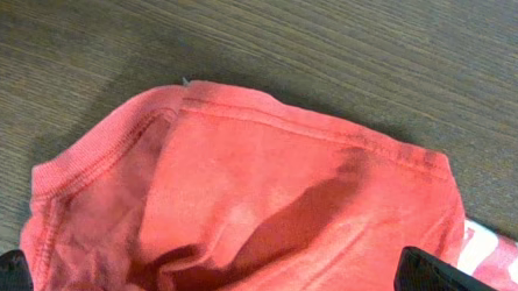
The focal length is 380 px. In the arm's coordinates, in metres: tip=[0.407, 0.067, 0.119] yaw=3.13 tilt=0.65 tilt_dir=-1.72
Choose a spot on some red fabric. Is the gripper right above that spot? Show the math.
Red fabric: pixel (232, 208)
Spot straight below the gripper: (192, 235)
Offset right in the picture ≈ 0.022 m
Offset up in the picture ≈ 0.014 m
Picture right, in the arm's axes = (cos(yaw), sin(yaw)) = (cos(3.13), sin(3.13)) = (-1.000, 0.012)
Picture up, in the arm's axes = (-sin(yaw), cos(yaw)) = (-0.012, -1.000)
Move = offset right × picture right + offset up × picture up = 0.022 × (-1.000, 0.012) + 0.014 × (-0.012, -1.000) = (-0.022, -0.014) m
Target = tip + move = (0.407, 0.067) + (-0.022, -0.014) = (0.385, 0.053) m
Distance to move = √((-0.022)² + (-0.014)²) = 0.026 m
Lined up (within 0.02 m)? 0.026 ≥ 0.02, so no
